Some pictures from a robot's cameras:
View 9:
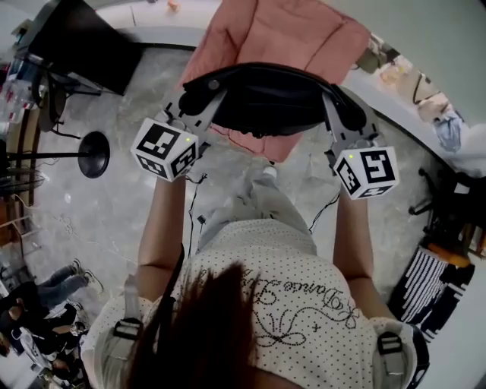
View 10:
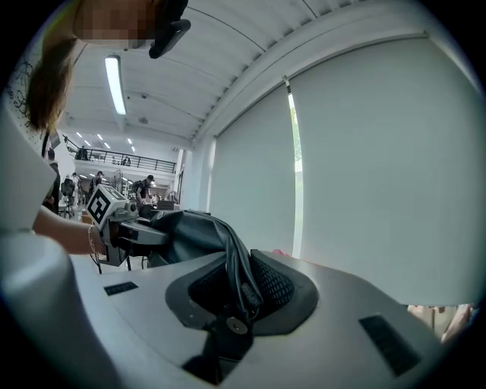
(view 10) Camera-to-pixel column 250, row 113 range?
~1516 millimetres
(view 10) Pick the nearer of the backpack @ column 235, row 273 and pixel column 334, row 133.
the backpack @ column 235, row 273
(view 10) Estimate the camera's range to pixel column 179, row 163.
~6295 millimetres
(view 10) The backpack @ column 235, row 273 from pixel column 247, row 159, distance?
~1455 millimetres
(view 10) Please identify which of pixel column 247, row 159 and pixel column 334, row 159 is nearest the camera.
pixel column 334, row 159
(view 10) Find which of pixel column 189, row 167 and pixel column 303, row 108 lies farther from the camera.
pixel column 189, row 167
